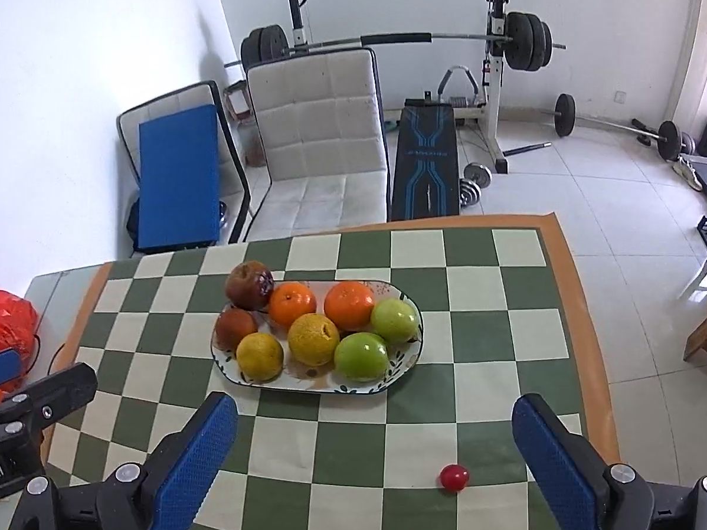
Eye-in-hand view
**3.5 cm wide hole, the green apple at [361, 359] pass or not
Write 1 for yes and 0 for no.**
0

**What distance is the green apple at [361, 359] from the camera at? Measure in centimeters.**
39.6 cm from the camera.

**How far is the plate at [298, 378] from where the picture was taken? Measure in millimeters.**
The plate at [298, 378] sits about 436 mm away.

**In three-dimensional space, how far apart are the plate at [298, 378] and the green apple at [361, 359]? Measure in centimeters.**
Approximately 9.4 cm.

